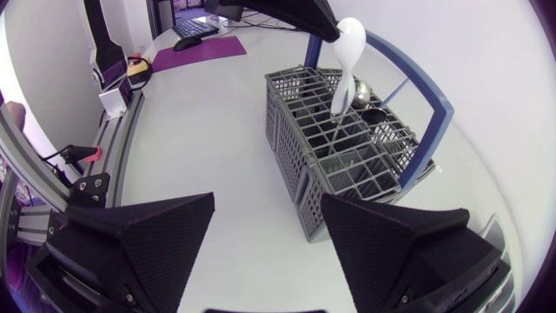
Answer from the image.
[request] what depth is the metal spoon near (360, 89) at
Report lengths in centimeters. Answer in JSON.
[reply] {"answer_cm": 21.8}
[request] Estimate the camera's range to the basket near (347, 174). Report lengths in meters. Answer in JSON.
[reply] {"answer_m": 0.158}
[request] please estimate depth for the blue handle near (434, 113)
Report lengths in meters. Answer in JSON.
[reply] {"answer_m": 0.101}
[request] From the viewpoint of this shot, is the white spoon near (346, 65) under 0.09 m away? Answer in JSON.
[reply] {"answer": false}
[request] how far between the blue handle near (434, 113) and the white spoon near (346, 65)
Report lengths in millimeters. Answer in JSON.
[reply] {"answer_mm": 76}
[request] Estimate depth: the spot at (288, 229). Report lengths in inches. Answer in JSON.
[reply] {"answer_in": 9.6}
